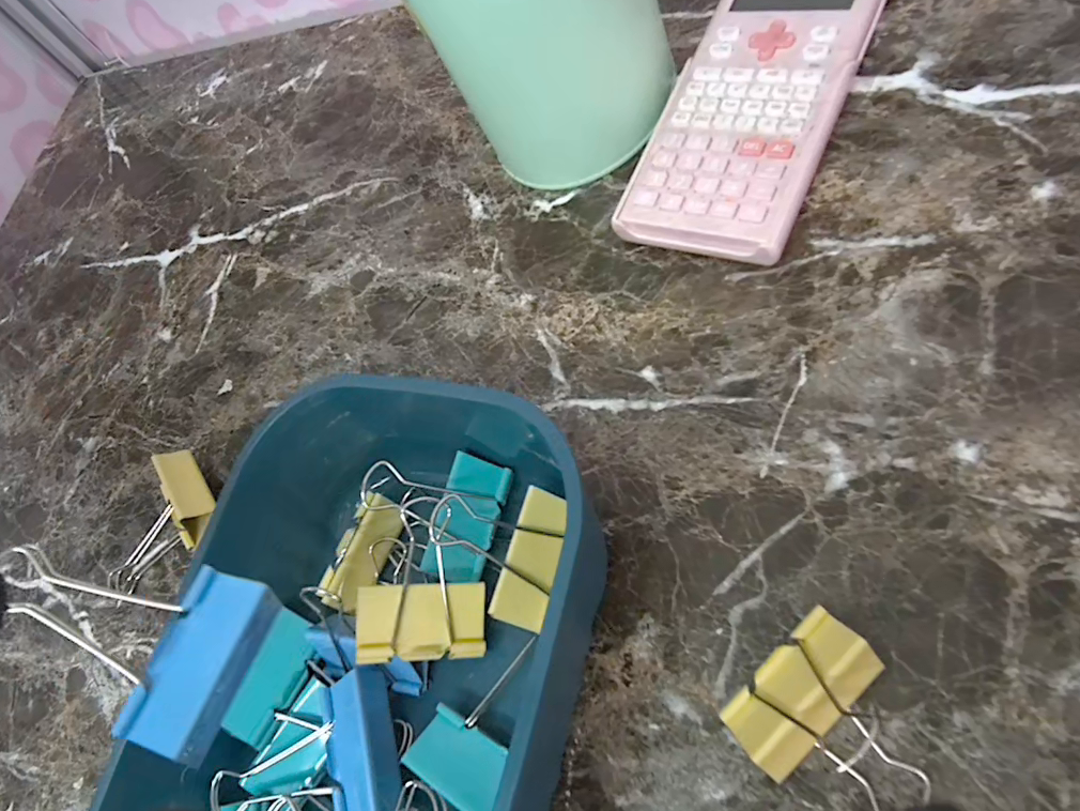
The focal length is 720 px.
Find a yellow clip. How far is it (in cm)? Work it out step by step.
Pixel: (401, 615)
Edges: (356, 625), (484, 618)
Span in the image = sqrt((484 - 356)**2 + (625 - 618)**2) = 128 px
Real span ~ 5.0 cm
Depth = focal length * real span / span in the image = 720 * 5.0 / 128 = 28.1 cm
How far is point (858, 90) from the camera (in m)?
0.331
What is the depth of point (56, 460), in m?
0.475
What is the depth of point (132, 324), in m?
0.498
